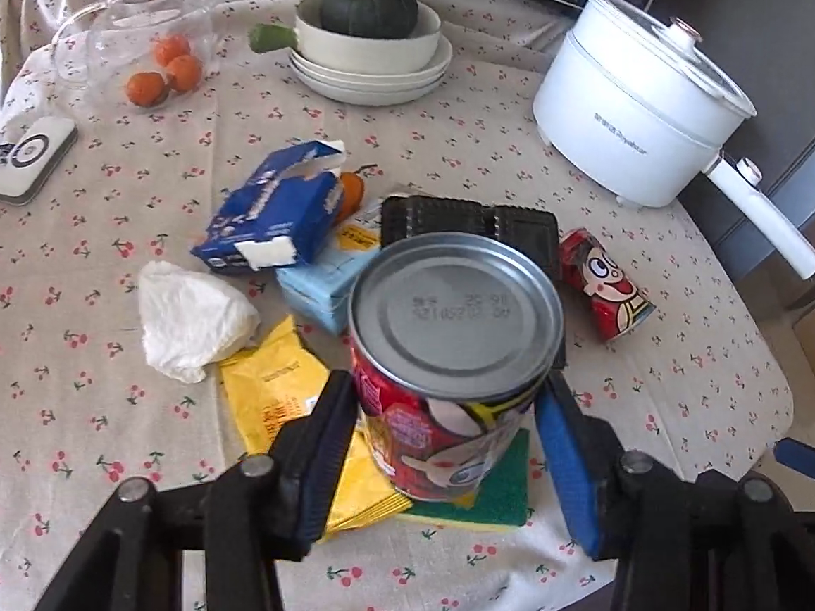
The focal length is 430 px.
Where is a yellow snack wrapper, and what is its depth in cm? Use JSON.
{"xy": [272, 383], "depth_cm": 21.6}
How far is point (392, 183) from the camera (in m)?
0.349
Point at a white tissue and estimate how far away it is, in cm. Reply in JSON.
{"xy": [198, 320], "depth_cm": 20.9}
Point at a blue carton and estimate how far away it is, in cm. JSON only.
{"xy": [277, 222], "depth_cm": 22.5}
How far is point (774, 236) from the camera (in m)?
0.410
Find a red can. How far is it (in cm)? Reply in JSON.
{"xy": [456, 320], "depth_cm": 10.6}
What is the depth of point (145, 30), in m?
0.339
